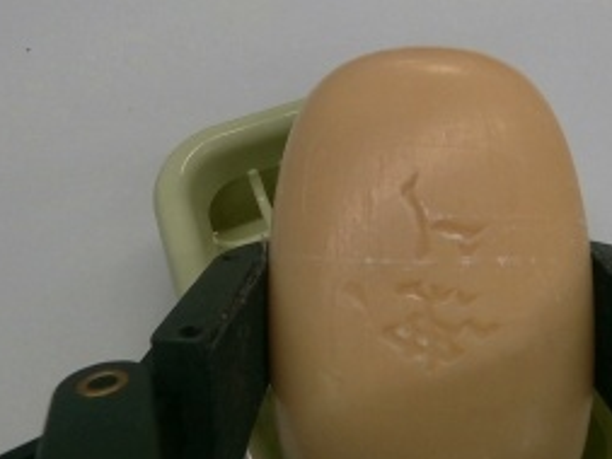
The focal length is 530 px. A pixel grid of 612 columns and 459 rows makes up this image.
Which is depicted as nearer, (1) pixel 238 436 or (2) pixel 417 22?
(1) pixel 238 436

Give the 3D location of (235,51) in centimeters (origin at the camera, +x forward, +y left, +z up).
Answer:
(19.5, 2.4, 6.4)

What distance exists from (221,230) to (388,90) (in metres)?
0.08

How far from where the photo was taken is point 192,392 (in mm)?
67

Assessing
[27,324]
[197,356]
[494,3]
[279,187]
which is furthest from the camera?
[494,3]

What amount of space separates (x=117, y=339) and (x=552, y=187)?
119 mm

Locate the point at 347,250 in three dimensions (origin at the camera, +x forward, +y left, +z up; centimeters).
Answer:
(7.4, -0.6, -0.3)

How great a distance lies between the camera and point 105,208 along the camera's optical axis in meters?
0.17

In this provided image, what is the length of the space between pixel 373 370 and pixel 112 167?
13.3cm

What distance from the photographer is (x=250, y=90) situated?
186mm

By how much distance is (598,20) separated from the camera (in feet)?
0.62

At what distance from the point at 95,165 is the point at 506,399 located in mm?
150

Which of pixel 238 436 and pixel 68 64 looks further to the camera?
pixel 68 64

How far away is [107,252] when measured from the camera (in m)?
0.16

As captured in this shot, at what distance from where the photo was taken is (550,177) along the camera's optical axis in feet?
0.25

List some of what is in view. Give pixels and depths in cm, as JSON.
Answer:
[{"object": "dish", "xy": [209, 177], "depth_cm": 13.8}, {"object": "soap", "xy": [431, 298], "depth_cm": 6.9}]

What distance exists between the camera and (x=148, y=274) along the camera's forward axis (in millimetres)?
156

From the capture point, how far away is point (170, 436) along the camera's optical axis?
0.07m
